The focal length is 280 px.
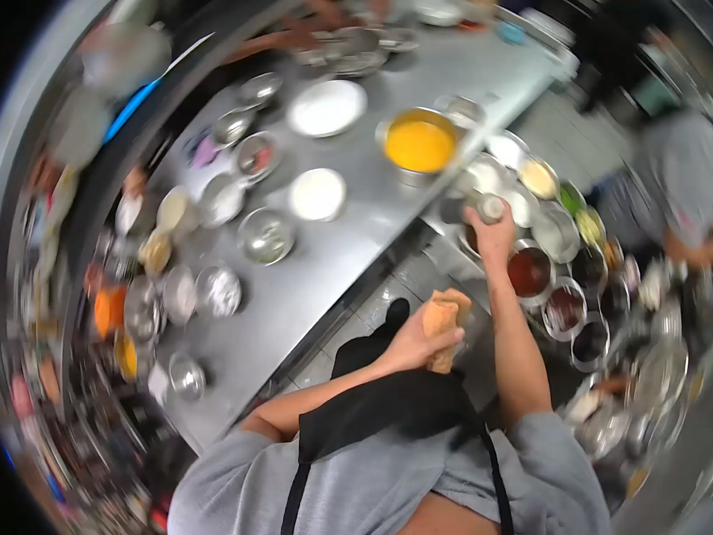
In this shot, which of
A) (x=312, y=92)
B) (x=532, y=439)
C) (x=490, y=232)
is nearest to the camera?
(x=532, y=439)

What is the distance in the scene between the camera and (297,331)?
28.41 inches

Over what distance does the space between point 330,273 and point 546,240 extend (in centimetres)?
62.2

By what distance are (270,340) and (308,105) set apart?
0.723 m

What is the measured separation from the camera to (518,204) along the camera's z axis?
0.678m

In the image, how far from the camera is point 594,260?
59.6 cm

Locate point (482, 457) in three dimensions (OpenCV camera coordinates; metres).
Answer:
(0.119, 0.191, 0.203)

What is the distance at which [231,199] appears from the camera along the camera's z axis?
0.750 m

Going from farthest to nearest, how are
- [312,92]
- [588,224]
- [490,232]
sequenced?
[312,92] > [588,224] > [490,232]

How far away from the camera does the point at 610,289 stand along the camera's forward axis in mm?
636

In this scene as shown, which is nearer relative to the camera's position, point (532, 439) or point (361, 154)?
point (532, 439)

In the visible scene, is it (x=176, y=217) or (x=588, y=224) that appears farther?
(x=176, y=217)

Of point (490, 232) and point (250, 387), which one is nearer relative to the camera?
point (490, 232)

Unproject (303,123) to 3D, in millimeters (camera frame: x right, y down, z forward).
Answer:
(-174, -440, 751)

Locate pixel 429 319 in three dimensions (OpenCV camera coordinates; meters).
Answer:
(0.102, 0.074, 0.374)

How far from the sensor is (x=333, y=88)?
2.461ft

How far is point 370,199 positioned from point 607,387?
104.1cm

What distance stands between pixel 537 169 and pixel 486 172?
16.3 centimetres

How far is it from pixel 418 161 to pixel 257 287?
1.847 ft

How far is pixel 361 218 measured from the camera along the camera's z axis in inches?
30.15

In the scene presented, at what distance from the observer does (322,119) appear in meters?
0.741

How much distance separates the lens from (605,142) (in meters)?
1.365

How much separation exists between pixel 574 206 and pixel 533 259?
22.5cm
